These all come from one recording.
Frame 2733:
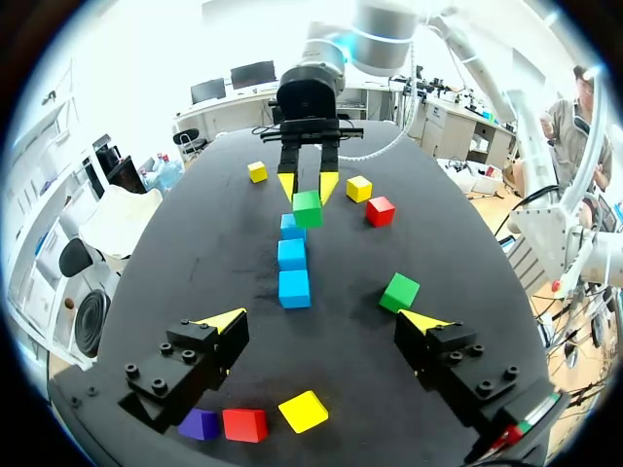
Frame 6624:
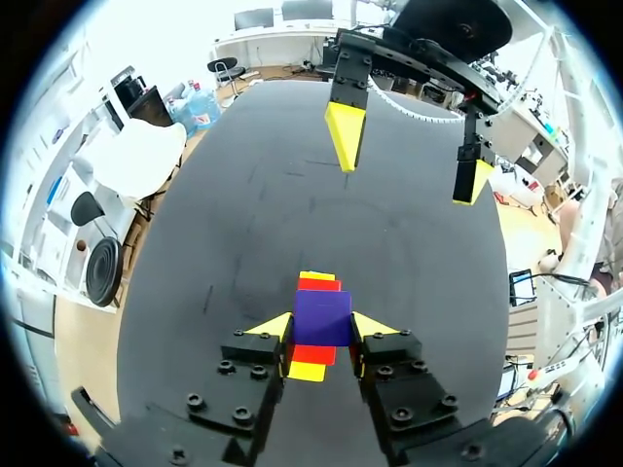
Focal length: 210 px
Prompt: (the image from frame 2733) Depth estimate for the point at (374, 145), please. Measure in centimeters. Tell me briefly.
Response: Along the camera's viewing axis, the point at (374, 145) is 50.5 cm out.

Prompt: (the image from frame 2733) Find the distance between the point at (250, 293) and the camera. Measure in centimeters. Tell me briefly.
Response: In camera coordinates, the point at (250, 293) has a depth of 23.0 cm.

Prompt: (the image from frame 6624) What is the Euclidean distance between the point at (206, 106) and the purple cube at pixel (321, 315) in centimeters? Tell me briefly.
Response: Straight-line distance, the point at (206, 106) to the purple cube at pixel (321, 315): 205.0 cm.

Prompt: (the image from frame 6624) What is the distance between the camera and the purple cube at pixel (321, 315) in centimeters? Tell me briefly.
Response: The purple cube at pixel (321, 315) has a depth from the camera of 10.9 cm.

